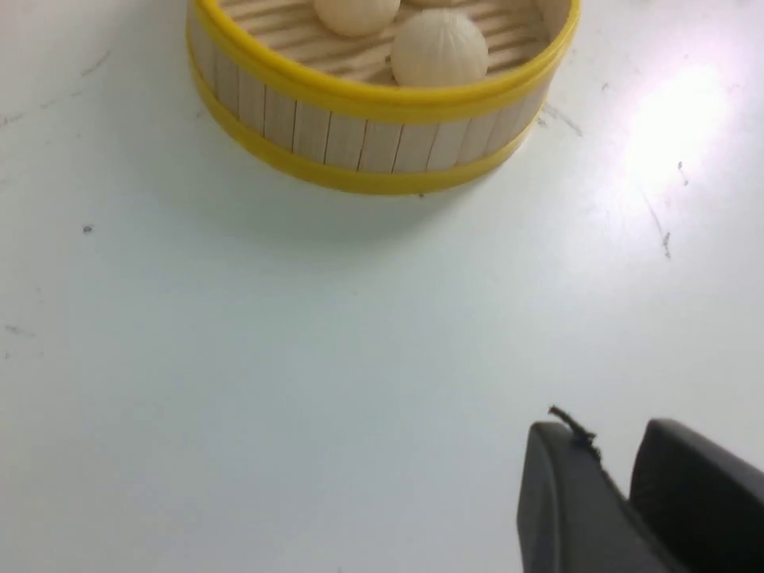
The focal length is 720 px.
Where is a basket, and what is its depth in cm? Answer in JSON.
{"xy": [301, 94], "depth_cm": 35.2}
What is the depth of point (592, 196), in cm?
41.1
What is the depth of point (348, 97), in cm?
34.7
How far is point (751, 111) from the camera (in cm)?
47.1
